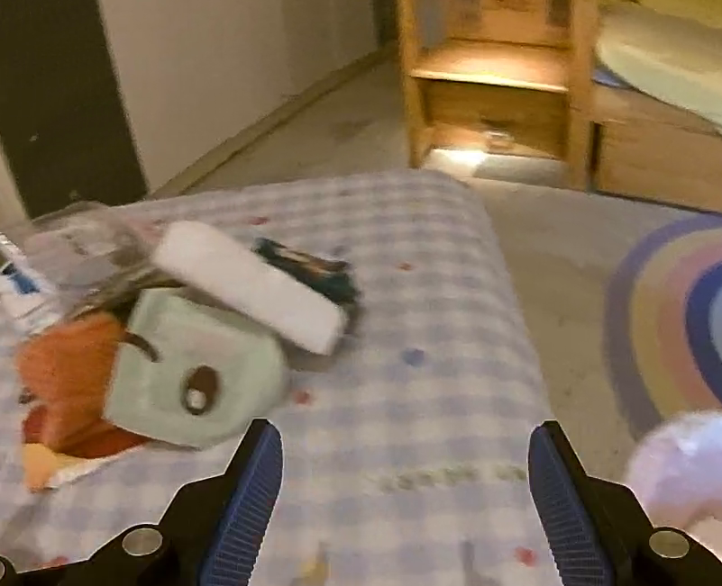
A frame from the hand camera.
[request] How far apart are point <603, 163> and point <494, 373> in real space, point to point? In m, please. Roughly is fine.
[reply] 1.13 m.
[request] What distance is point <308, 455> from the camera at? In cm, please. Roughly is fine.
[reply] 29 cm.
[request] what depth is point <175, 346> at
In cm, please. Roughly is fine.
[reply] 29 cm.
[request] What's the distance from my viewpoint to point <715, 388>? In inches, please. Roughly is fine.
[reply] 31 in.
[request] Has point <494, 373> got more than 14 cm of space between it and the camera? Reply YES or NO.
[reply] YES.
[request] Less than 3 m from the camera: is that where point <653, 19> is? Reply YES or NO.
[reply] YES.
